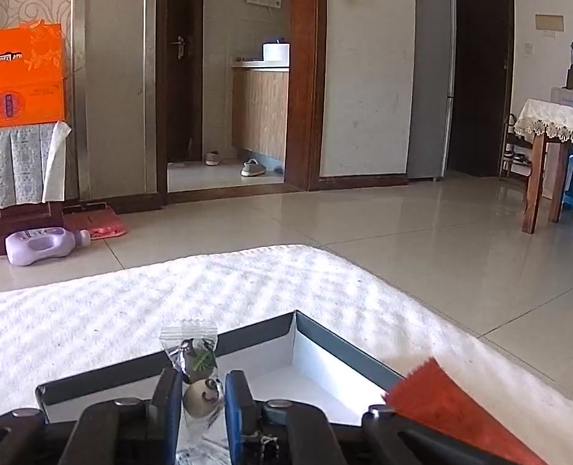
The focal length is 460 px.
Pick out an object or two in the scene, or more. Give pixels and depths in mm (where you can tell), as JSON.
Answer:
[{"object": "open white box", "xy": [319, 365], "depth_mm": 293}, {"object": "small clear-wrapped candy", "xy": [193, 365]}]

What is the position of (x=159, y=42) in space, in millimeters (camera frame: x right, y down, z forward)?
(-594, -958, 2093)

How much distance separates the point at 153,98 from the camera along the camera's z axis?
7.094 ft

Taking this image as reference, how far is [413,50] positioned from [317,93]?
3.000ft

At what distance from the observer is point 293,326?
1.008ft

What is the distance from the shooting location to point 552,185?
2995 millimetres

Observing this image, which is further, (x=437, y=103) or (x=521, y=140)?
(x=521, y=140)

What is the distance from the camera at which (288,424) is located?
102mm

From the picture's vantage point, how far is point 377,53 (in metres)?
2.86

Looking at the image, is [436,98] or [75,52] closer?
[75,52]

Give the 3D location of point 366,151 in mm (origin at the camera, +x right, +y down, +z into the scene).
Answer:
(551, -551, 3067)

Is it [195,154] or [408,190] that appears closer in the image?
[408,190]

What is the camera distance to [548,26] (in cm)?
357.5

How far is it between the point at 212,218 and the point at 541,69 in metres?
3.58

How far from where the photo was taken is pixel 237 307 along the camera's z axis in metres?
0.40

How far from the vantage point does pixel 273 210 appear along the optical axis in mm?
2509

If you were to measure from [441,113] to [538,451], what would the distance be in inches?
138.70

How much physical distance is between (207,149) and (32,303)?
3461 mm
